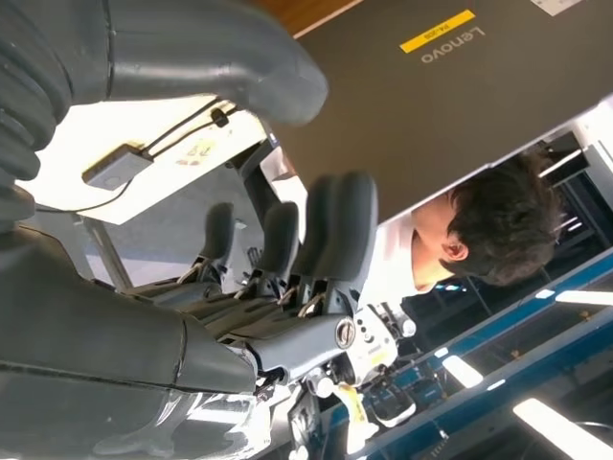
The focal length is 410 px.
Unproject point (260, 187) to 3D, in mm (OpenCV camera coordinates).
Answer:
(-102, -94, 919)

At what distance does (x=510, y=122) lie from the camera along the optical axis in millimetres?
308

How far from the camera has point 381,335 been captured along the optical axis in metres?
2.006

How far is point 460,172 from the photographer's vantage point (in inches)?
11.85

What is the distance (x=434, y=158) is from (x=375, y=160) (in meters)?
0.044

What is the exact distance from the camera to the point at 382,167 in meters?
0.320

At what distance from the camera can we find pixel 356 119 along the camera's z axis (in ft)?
1.139

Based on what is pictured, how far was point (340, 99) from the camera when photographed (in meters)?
0.360

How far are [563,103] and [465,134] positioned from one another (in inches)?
2.94

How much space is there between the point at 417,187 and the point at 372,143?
0.182 feet

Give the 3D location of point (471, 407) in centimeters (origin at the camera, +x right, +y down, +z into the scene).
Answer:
(153.6, 165.0, 375.2)

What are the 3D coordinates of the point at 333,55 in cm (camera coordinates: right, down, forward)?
(2.6, -16.3, 38.5)

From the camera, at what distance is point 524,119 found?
306 mm

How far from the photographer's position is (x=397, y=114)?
33.8 centimetres

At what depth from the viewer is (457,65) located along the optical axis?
345mm
